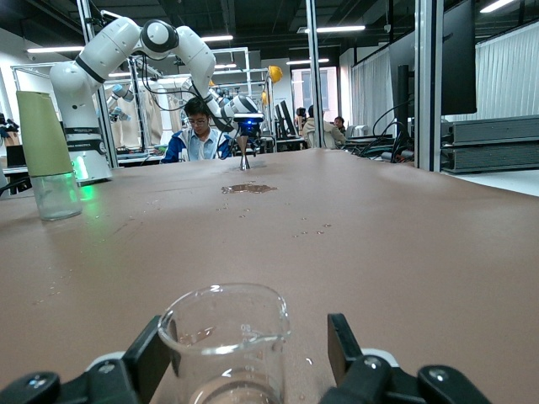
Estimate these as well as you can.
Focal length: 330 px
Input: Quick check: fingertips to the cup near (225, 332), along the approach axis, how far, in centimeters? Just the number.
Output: 2.2
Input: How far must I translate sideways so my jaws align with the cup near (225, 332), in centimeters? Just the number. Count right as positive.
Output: -1.6
